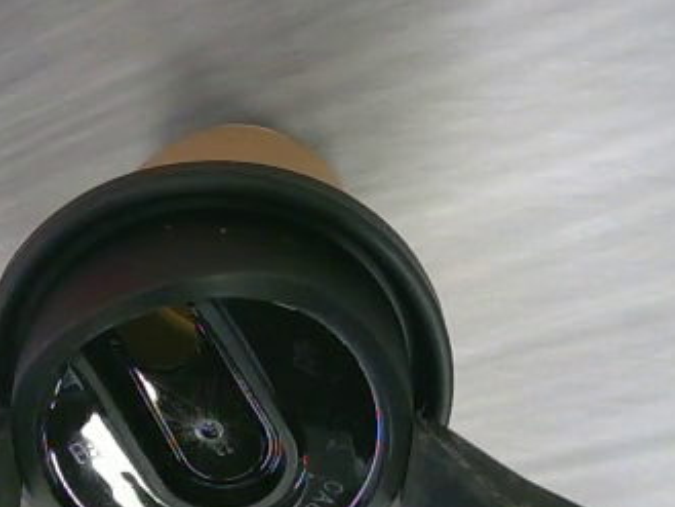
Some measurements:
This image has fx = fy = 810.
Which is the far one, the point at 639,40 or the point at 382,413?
point at 639,40
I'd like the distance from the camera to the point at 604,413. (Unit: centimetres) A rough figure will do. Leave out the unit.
27
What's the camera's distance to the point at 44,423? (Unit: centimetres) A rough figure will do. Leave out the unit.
13
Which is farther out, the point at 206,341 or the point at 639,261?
point at 639,261
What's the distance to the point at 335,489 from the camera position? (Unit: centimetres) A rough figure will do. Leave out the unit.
14
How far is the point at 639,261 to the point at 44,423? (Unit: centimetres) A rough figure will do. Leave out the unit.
18
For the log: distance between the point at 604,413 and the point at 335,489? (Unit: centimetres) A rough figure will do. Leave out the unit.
15
